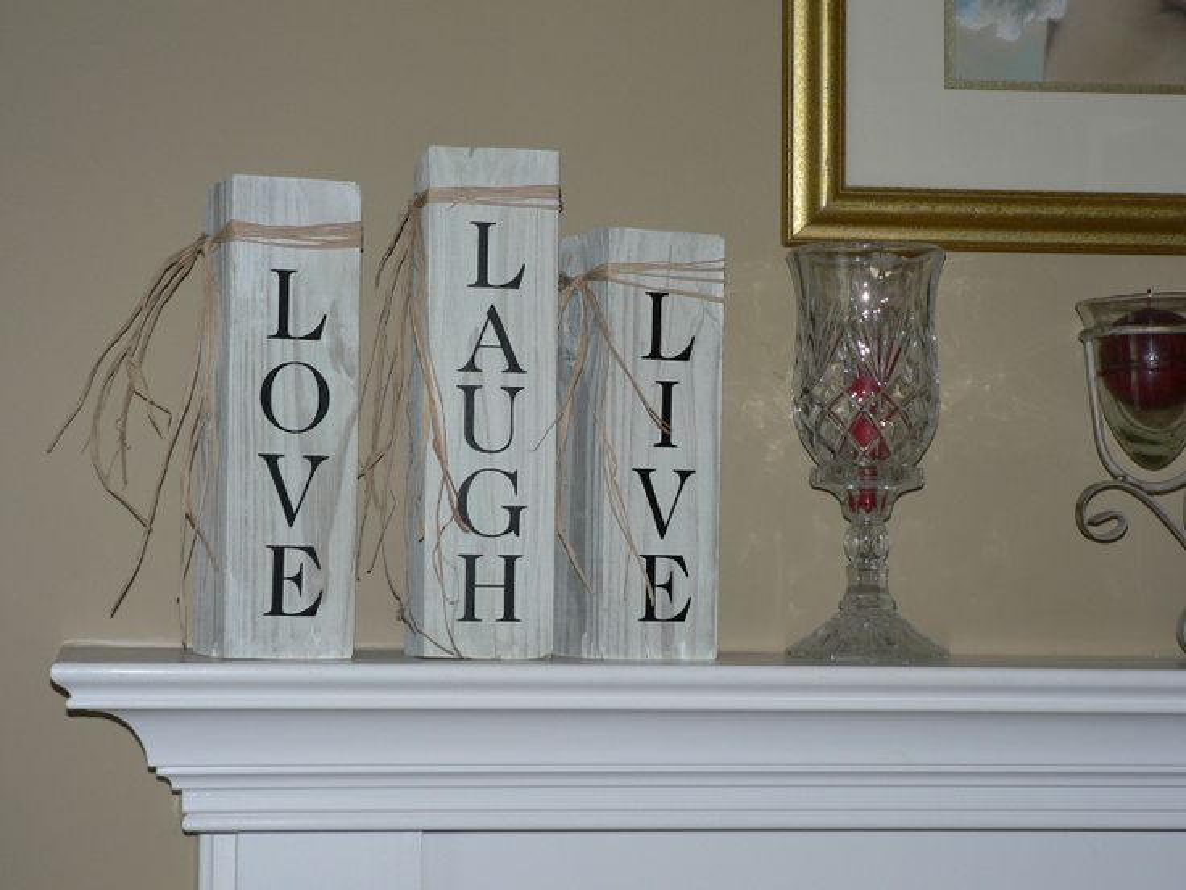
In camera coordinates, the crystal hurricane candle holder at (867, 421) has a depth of 141.7 centimeters.
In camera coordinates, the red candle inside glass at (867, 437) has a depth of 141.8 centimeters.
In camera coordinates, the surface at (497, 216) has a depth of 135.1 centimeters.
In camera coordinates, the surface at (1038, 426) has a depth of 155.8 centimeters.
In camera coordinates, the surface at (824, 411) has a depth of 142.9 centimeters.
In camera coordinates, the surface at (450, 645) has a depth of 134.4 centimeters.
